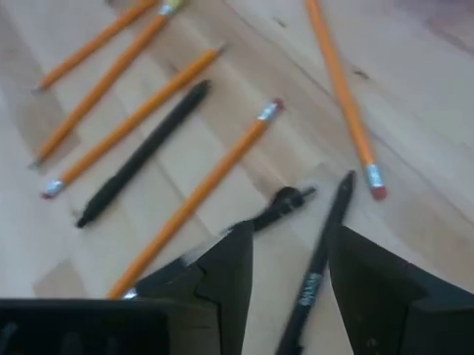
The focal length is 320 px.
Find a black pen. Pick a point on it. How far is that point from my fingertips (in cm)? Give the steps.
Where the fingertips would meet: at (291, 234), depth ≈ 10.9 cm
Black pen: at (117, 182), depth ≈ 23.2 cm
Forward = object depth − fingertip depth = 23.2 − 10.9 = 12.3 cm
Right of the fingertips ≈ -11.4 cm
Down from the fingertips ≈ -1.6 cm
Distance = √(forward² + right² + down²) = √(12.3² + (-11.4)² + (-1.6)²) = 16.8 cm
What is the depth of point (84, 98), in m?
0.272
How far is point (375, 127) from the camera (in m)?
0.200
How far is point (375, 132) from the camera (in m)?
0.199
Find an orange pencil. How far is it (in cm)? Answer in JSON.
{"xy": [251, 137], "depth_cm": 21.7}
